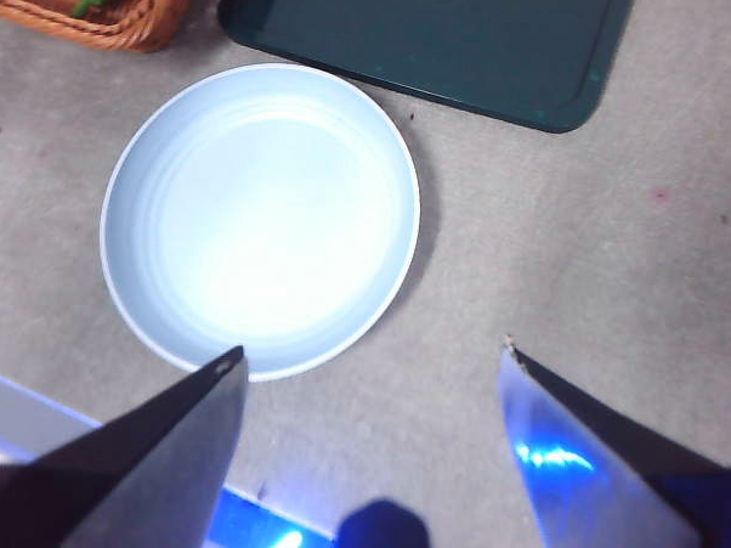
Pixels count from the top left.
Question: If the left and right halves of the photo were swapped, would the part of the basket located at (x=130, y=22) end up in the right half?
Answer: Yes.

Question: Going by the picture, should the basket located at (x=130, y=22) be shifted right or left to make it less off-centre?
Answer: Right.

